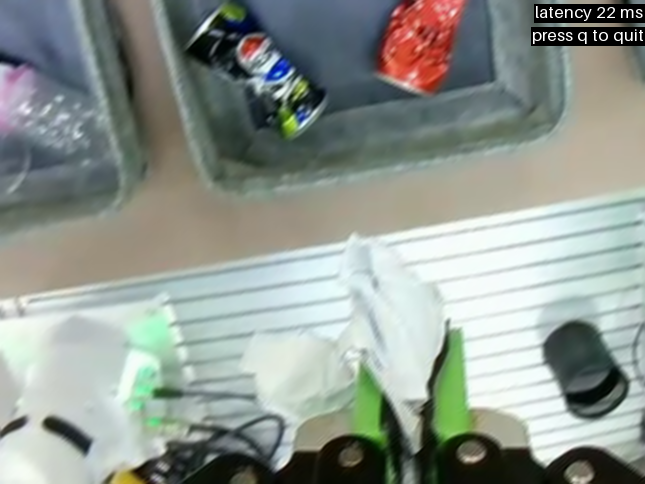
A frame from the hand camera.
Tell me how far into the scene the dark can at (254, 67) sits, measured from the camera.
About 50.2 centimetres.
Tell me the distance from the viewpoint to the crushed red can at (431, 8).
About 48.2 centimetres.
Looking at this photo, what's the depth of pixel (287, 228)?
About 61.3 centimetres.
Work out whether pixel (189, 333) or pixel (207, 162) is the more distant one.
Pixel (189, 333).
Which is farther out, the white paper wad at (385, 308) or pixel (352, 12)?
Pixel (352, 12).
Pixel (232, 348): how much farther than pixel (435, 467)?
About 72.9 centimetres.
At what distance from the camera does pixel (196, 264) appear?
About 62.9 centimetres.
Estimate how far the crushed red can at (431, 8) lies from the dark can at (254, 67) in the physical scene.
About 13.9 centimetres.
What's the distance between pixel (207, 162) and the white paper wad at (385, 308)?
About 39.8 centimetres.
